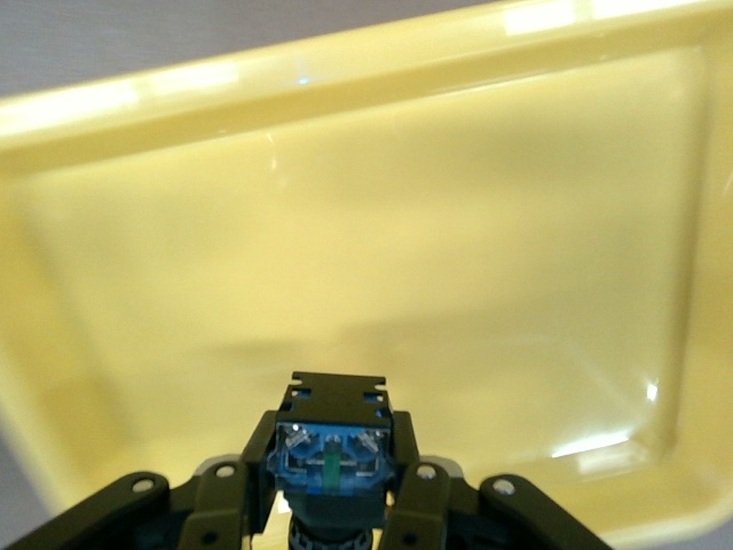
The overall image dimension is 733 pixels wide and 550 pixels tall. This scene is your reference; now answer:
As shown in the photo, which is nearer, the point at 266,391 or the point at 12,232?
the point at 12,232

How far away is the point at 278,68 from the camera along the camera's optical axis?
14.7cm

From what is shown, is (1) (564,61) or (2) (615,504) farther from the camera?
(2) (615,504)

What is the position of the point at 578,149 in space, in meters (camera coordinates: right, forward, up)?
(0.090, 0.188, 0.054)

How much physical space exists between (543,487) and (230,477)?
20.7 centimetres

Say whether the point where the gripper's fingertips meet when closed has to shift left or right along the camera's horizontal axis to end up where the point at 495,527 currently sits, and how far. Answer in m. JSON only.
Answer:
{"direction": "right", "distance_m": 0.040}

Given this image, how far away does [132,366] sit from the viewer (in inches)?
8.13

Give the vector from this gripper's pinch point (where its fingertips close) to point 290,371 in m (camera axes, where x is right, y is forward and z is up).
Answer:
(-0.027, 0.050, 0.014)

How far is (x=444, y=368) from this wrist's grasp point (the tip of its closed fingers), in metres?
0.076

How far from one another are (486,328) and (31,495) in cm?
24.8

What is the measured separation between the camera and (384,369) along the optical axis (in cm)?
21.8

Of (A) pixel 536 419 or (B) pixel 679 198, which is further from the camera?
(A) pixel 536 419

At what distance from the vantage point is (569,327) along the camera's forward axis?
21.8 centimetres

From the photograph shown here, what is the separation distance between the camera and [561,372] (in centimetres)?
22.7

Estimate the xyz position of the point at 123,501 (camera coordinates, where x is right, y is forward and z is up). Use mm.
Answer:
(-58, 103, -53)

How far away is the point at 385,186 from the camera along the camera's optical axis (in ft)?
0.616

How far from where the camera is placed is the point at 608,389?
9.20 inches

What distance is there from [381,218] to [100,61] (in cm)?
12.2

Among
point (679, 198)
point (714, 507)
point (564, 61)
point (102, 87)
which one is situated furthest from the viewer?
point (714, 507)

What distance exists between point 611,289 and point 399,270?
0.104m

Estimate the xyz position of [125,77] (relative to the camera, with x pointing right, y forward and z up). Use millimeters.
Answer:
(-92, 165, 75)

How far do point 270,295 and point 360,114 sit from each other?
87 millimetres

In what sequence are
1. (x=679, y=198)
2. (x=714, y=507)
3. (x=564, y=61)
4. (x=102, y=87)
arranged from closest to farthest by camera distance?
(x=102, y=87) < (x=564, y=61) < (x=679, y=198) < (x=714, y=507)

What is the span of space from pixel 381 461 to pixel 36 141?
154 millimetres

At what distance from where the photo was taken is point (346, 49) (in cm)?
14.7

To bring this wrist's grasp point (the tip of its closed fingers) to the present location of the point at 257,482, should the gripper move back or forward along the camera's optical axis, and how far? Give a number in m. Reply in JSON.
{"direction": "back", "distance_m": 0.041}

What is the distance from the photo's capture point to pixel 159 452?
0.225 m
